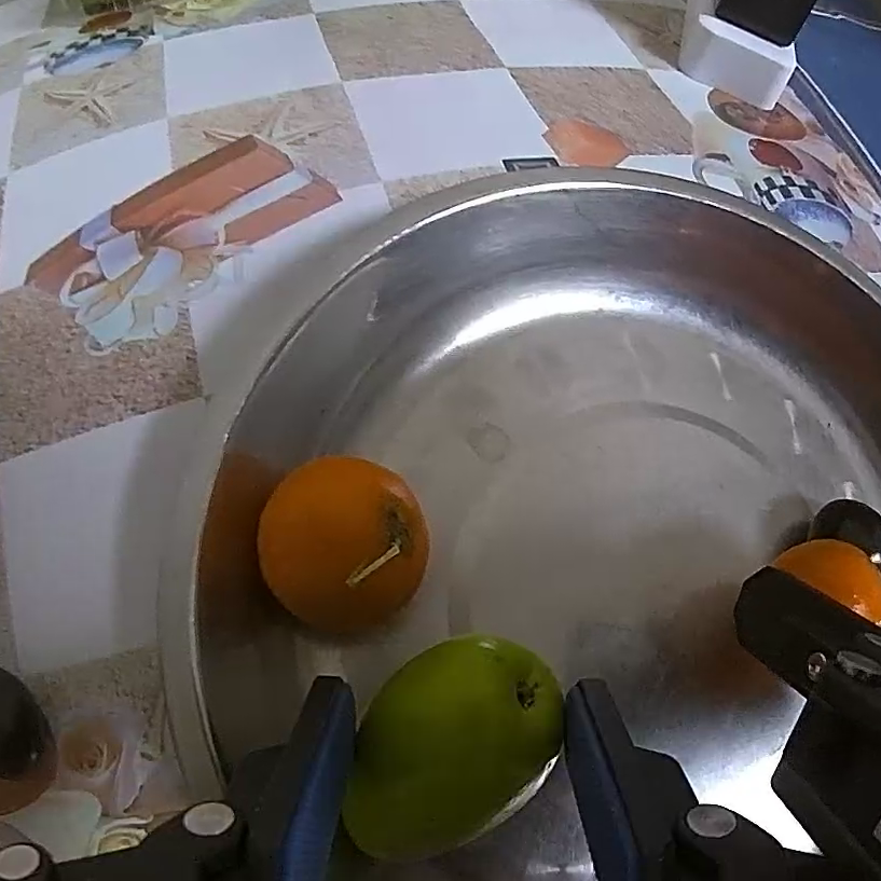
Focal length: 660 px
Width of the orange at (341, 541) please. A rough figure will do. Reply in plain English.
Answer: The orange at (341, 541) has a width of 35 mm.
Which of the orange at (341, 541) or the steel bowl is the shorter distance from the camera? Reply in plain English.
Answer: Of the orange at (341, 541) and the steel bowl, the one in front from the camera's view is the orange.
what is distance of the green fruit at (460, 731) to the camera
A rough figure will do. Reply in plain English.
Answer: In camera coordinates, the green fruit at (460, 731) has a depth of 107 mm.
